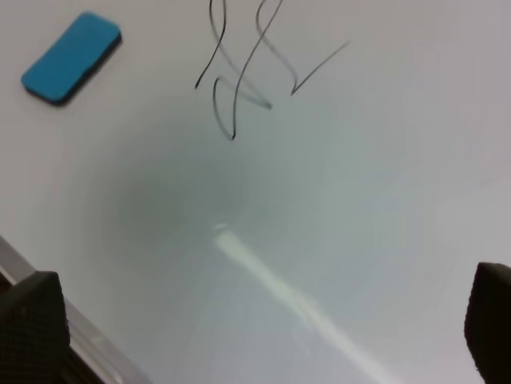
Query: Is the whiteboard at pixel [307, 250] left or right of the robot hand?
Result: Right, no doubt.
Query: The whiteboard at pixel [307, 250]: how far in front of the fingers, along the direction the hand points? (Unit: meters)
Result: It's 0.297 meters.
